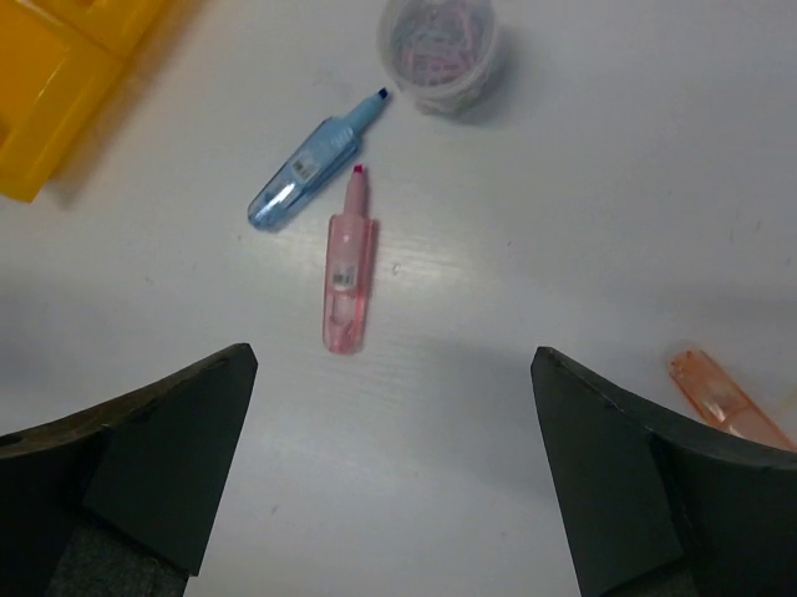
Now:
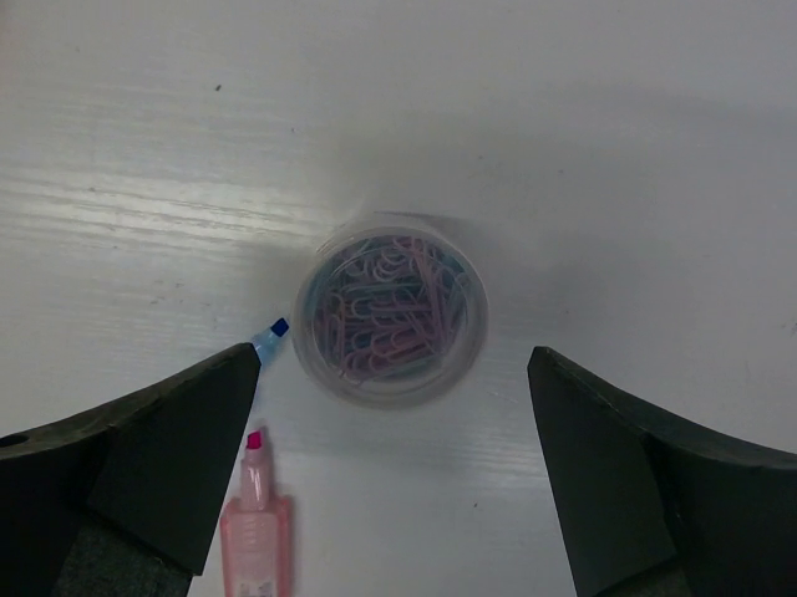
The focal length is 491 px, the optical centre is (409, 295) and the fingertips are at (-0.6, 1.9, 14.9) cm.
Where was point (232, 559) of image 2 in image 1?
[333, 244]
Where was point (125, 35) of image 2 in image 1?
out of view
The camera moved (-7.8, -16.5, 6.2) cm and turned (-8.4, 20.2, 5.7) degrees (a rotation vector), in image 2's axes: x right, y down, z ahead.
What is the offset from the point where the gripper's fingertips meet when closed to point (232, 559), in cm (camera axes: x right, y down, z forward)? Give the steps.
Same point in image 1: (333, 244)
Lens distortion: small
With the camera's turn undone = (333, 244) rotated by (8.4, -20.2, -5.7) degrees = (122, 176)
Disparity in y = 176 − 559 = -383 px
Pixels from centre = 176 − 295 = -119 px
Depth = (focal length × move down − pixels from centre × move ahead) / disparity = (491 × (-16.5) − (-119) × 6.2) / (-383) = (-8101.5 − (-737.8)) / (-383) = -7363.7 / (-383) = 19.2 cm
Right of the camera ≈ -7.0 cm
Down from the camera ≈ 10.5 cm
From the fingertips = (right, down, depth) − fingertips = (-7.0, 10.5, 19.2) − (-0.6, 1.9, 14.9) = (-6.4, 8.6, 4.3) cm
Between the fingers? no
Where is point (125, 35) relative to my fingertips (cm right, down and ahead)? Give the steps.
Same point in image 1: out of view, so can't triangulate
Depth ≈ 16.5 cm
Right of the camera ≈ -9.7 cm
Down from the camera ≈ -8.9 cm
From the fingertips = (right, down, depth) − fingertips = (-9.7, -8.9, 16.5) − (-0.6, 1.9, 14.9) = (-9.1, -10.8, 1.6) cm
Between the fingers? no
